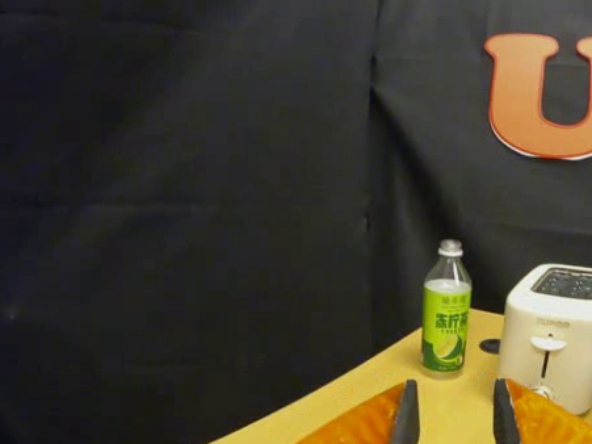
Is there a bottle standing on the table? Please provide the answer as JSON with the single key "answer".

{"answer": "yes"}

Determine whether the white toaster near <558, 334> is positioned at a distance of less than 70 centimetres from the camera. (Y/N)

Y

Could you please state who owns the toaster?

The photo cannot show that.

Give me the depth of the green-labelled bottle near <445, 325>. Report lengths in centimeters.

47.0 centimetres

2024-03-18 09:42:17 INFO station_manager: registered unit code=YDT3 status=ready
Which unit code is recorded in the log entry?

YDT3

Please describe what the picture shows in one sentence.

A gripper with orange parts reaches over a light-coloured table holding a green-labelled bottle and a white toaster, in front of a black cloth backdrop bearing an orange letter U.

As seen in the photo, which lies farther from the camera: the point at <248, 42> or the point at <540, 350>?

the point at <248, 42>

